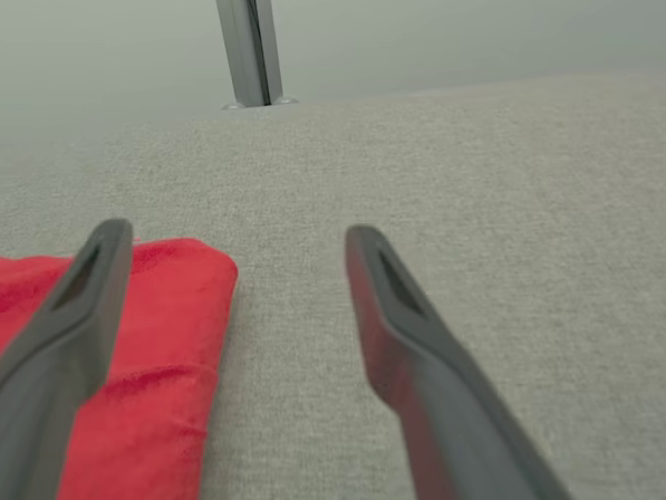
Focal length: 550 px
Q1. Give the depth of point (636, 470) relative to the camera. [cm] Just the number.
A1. 17.9

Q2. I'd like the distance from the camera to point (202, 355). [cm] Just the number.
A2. 18.3

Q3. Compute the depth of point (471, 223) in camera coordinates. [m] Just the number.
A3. 0.267

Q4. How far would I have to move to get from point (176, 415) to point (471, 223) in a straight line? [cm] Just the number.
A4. 16.4

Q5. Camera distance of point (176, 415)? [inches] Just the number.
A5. 6.5

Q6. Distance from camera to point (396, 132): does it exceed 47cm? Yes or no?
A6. no

